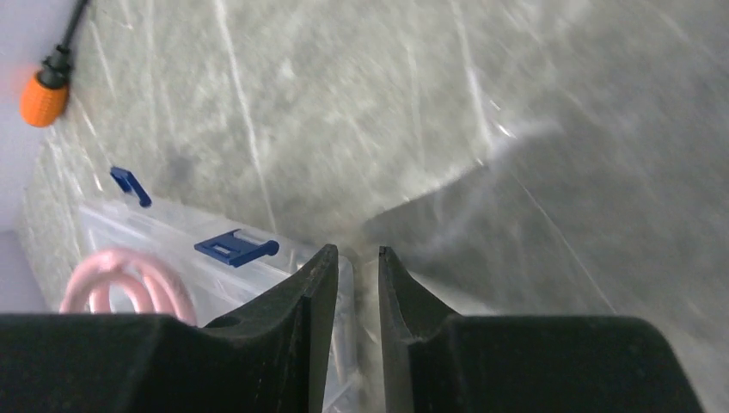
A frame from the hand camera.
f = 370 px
Question: From this vantage point, how far off is pixel (x=258, y=124)? In cm, please.
Answer: about 17.9 centimetres

Question: Give the 3D distance separating pixel (x=258, y=124) and pixel (x=648, y=147). In cm, please.
Answer: about 15.3 centimetres

Question: Less than 20 centimetres between the lens and pixel (x=457, y=287)?
Answer: yep

Question: Say how far pixel (x=130, y=371) is from pixel (x=652, y=169). In cm, please.
Answer: about 11.2 centimetres

Question: Which object, pixel (x=85, y=134) or pixel (x=652, y=169), has more distance to the camera?
Answer: pixel (x=85, y=134)

Question: From where this photo was taken, how far away is pixel (x=130, y=371)? In cm, please.
Answer: about 3.0 centimetres

